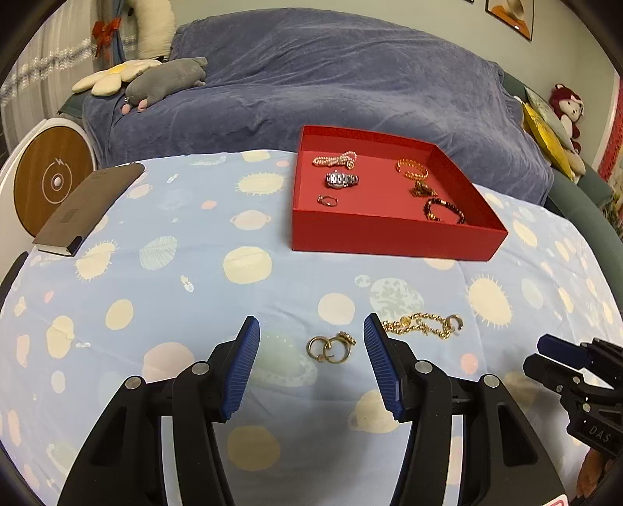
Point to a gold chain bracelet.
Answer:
[421,326]

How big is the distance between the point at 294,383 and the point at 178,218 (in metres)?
0.223

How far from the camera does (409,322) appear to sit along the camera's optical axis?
0.617ft

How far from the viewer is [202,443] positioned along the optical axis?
0.143ft

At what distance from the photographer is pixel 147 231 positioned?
9.21 inches

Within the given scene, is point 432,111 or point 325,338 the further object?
point 432,111

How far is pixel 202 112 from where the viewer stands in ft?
2.174

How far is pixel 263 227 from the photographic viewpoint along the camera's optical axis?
0.819 feet

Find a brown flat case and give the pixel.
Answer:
(88,206)

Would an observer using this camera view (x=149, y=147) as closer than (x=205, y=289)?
No

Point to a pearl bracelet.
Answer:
(340, 160)

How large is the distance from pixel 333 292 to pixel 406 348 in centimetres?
11.7

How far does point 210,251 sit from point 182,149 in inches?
29.36

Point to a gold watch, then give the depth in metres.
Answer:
[423,190], 0.311 metres

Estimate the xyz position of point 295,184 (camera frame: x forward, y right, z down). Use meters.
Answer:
(0.224, -0.017, -0.074)

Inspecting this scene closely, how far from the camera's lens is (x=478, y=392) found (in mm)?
60

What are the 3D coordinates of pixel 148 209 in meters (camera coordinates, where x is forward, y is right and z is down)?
(0.260, -0.218, -0.069)

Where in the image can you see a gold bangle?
(411, 168)

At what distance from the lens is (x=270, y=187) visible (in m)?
0.303

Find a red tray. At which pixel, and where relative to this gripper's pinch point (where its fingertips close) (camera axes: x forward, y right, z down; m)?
(393, 238), offset (0.087, 0.076, -0.057)

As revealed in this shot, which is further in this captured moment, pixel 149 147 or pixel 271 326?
pixel 149 147

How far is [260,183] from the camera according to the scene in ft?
1.006

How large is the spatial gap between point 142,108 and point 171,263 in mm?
954
